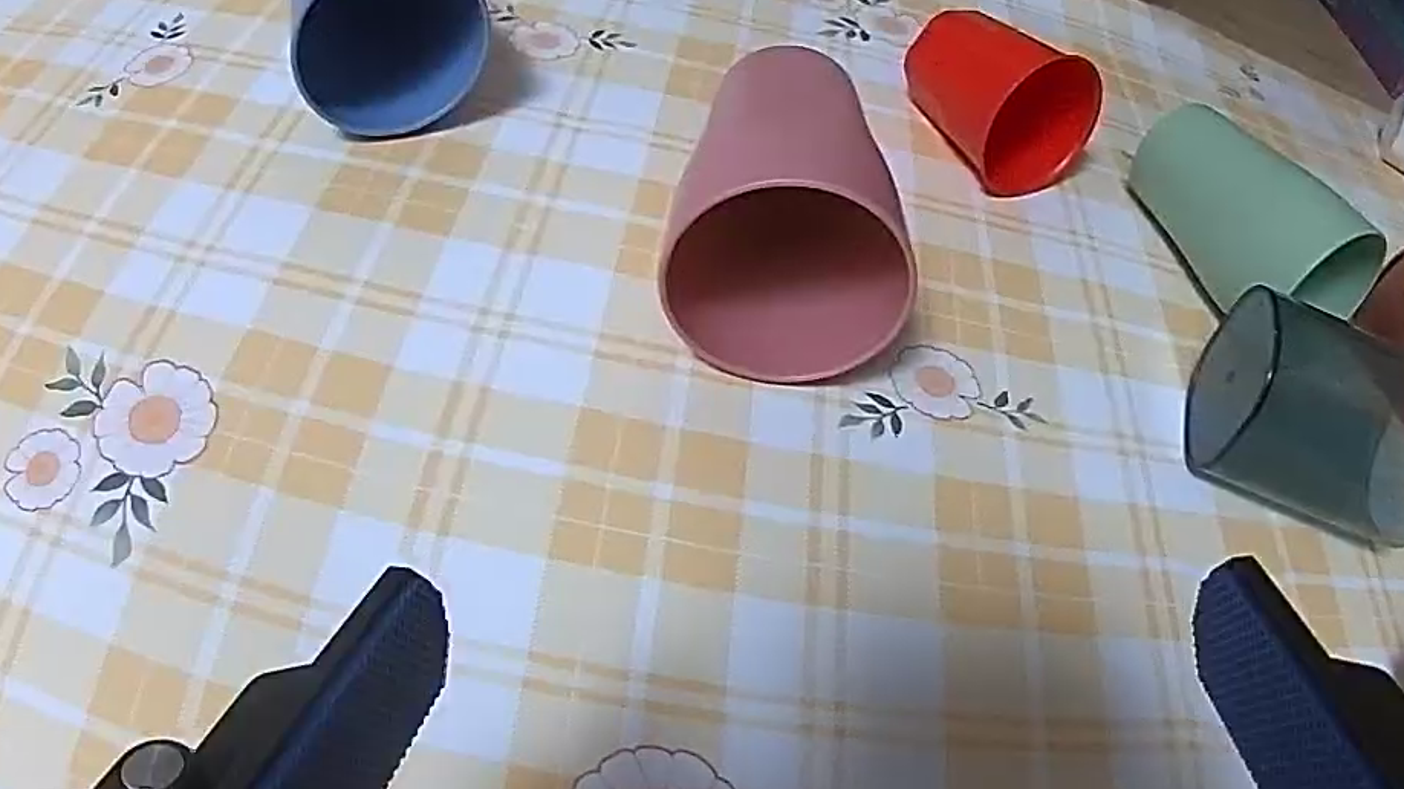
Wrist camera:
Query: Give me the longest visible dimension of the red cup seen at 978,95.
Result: 0.083 metres
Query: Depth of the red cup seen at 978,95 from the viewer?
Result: 0.352 metres
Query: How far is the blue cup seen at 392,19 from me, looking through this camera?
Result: 0.325 metres
